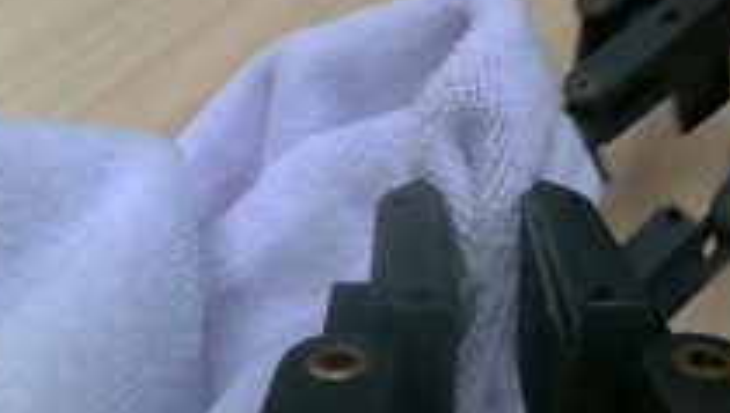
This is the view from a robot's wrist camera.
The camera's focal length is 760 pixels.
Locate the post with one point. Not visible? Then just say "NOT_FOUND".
NOT_FOUND
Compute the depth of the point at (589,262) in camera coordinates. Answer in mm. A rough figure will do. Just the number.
83
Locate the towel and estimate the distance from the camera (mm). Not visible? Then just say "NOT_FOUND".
(19,248), 121 millimetres
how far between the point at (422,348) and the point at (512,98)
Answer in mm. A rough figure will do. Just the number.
58
